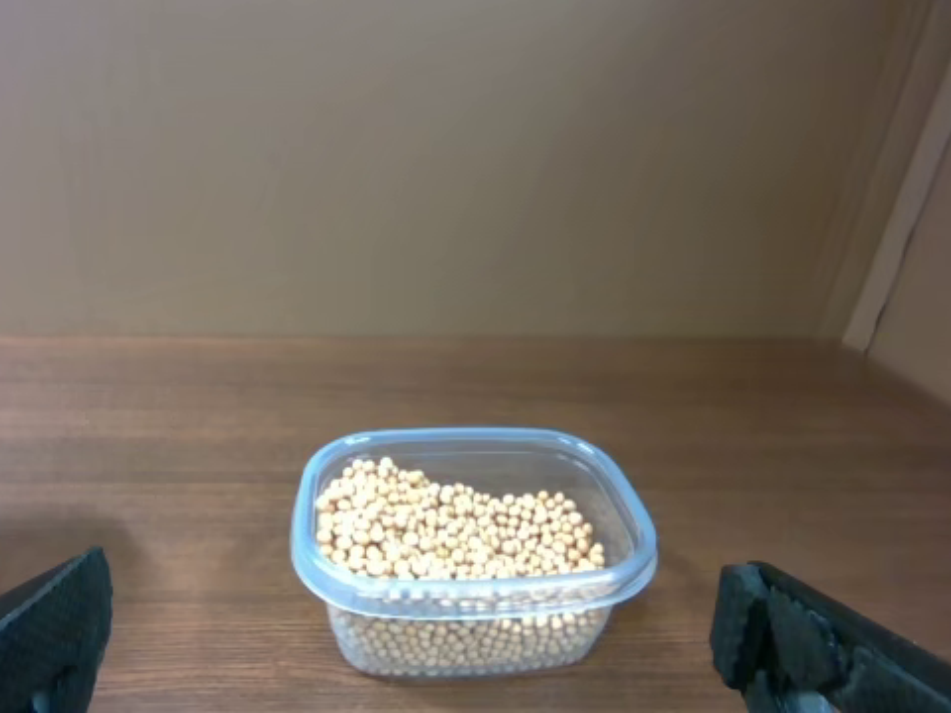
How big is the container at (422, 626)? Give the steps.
Real size ≈ 15.5 cm
Opposite edges: (292, 552), (656, 552)
Size in pixels = 656 - 292 = 364 px
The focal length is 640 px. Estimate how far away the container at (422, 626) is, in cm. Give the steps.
Distance from the camera = focal length · real size / size in pixels = 640 · 15.5 / 364 = 27.3 cm
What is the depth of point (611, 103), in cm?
56.5
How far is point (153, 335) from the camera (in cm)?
61.4
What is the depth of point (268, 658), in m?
0.301
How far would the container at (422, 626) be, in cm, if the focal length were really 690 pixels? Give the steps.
Distance from the camera = focal length · real size / size in pixels = 690 · 15.5 / 364 = 29.4 cm
